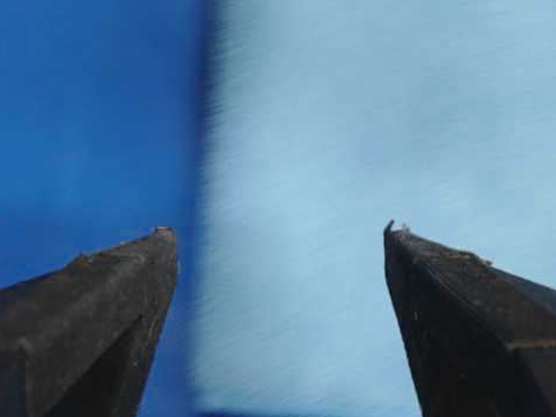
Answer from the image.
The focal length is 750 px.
**between point (25, 301) and point (205, 92) which is further from camera**
Point (205, 92).

**How far away from the viewer does point (289, 220) sit, in inches?**
About 8.1 inches.

**How far off is point (41, 64) from whoever took this picture, in inches?**
About 8.4 inches.

**Point (214, 189) is how far from the camera, in inches?**
About 8.1 inches.

**What distance separates point (517, 31) from the camera, in inches?**
About 8.7 inches.

**How far is point (362, 86) from where the picture was taken, in inches?**
About 8.5 inches.

